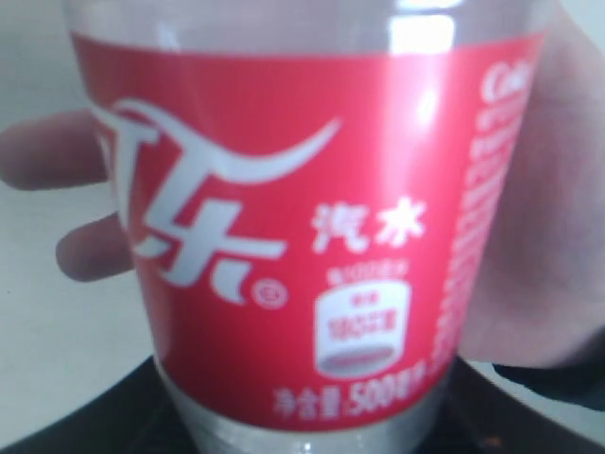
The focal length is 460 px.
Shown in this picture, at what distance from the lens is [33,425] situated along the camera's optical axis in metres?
0.213

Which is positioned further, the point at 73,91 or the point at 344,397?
the point at 73,91

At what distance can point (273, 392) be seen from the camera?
0.209 ft

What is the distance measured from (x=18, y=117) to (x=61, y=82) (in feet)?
0.071

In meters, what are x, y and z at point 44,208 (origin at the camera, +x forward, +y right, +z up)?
(0.187, -0.102, 0.000)

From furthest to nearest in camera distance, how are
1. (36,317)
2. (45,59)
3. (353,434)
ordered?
1. (36,317)
2. (45,59)
3. (353,434)

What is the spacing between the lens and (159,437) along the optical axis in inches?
2.43

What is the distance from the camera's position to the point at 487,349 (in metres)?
0.130

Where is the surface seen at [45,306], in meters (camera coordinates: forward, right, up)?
(0.199, -0.108, -0.042)

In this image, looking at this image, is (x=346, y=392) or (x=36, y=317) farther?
(x=36, y=317)

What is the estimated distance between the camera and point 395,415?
0.071 metres

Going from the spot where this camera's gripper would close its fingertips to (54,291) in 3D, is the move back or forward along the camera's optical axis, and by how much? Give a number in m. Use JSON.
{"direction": "forward", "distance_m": 0.077}

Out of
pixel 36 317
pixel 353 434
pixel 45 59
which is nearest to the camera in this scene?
pixel 353 434

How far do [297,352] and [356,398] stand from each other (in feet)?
0.038

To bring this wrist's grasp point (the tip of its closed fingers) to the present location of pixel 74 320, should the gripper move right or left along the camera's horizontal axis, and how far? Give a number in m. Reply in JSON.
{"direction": "left", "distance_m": 0.097}

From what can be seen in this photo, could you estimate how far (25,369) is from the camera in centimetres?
20.5

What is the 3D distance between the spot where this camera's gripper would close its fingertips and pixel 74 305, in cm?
12.5

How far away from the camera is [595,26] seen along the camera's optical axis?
18.5 centimetres

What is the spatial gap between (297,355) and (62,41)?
161 mm

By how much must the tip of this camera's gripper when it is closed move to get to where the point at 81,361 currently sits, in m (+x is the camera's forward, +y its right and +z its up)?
(0.087, -0.096, -0.036)

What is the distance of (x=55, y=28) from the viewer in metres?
0.170

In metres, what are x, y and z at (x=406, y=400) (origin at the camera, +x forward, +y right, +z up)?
(0.070, 0.016, -0.029)

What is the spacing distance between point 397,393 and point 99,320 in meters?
0.169

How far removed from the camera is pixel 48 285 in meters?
0.196

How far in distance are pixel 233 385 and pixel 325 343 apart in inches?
0.59

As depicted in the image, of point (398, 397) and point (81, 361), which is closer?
point (398, 397)
